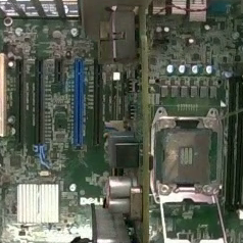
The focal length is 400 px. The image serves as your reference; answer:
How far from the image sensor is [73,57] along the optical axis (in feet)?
1.390

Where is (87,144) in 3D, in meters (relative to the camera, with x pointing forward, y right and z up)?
(0.427, -0.037, -0.025)

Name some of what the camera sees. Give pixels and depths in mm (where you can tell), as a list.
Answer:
- CPU socket [185, 179]: 434 mm
- gpu [144, 168]
- motherboard [33, 148]: 416 mm

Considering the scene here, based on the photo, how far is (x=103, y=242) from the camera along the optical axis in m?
0.123

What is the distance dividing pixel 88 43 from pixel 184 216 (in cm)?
21.1

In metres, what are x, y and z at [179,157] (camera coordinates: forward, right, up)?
(0.434, 0.061, -0.039)

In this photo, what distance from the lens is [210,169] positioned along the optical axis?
437 millimetres

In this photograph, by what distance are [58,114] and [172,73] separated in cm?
12.8

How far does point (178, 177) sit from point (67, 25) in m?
0.199

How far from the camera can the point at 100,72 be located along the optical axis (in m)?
0.421

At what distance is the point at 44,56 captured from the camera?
421 mm

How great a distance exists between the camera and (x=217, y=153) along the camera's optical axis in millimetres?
437

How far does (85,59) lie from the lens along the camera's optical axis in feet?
1.391

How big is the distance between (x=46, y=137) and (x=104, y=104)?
71 millimetres

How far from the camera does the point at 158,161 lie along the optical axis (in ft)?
1.419
